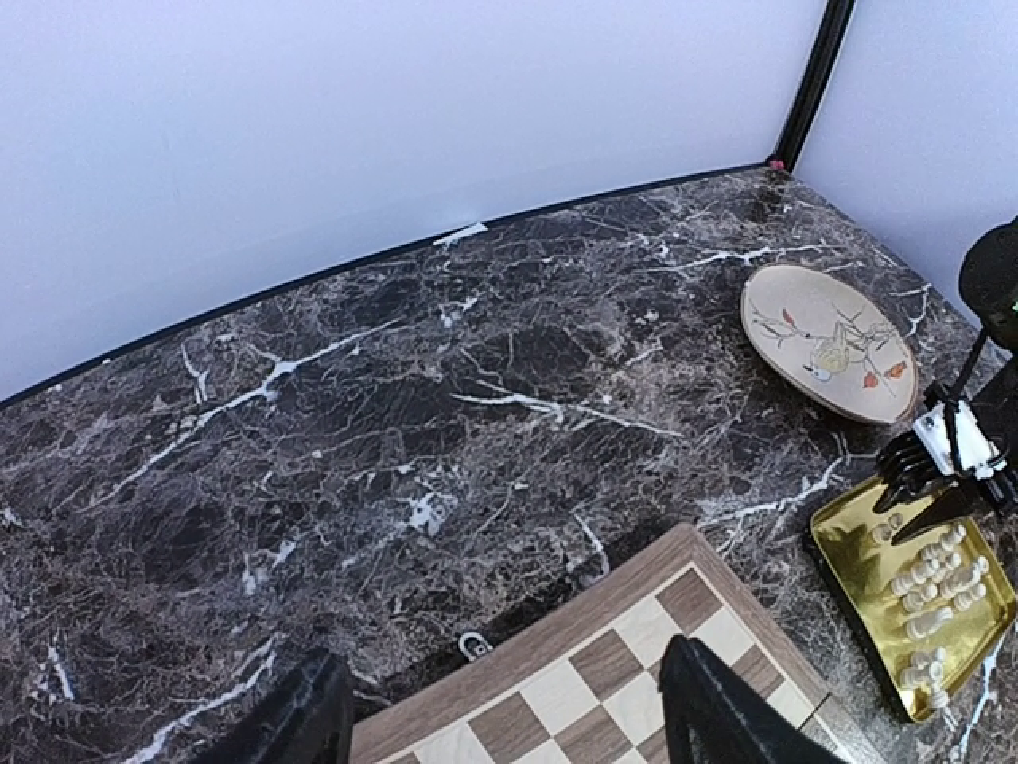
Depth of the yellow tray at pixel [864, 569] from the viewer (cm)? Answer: 31.4 cm
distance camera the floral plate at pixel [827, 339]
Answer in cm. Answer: 45.1 cm
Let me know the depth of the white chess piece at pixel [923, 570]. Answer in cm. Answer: 27.8 cm
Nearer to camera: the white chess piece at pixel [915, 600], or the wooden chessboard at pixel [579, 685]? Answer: the wooden chessboard
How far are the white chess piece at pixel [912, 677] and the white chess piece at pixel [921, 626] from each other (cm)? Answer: 3.6 cm
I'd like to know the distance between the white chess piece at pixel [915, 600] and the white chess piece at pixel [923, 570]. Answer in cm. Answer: 2.7 cm
